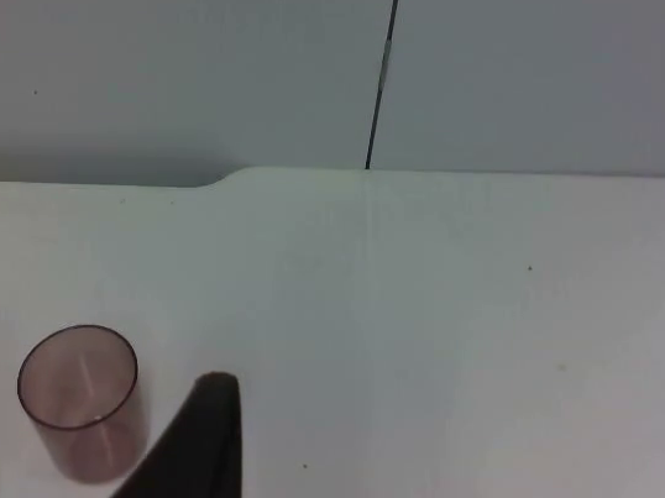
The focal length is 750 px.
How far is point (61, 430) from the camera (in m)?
0.425
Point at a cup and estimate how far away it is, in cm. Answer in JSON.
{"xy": [79, 393], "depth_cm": 50.9}
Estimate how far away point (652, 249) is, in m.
0.663
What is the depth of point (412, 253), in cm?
65.2
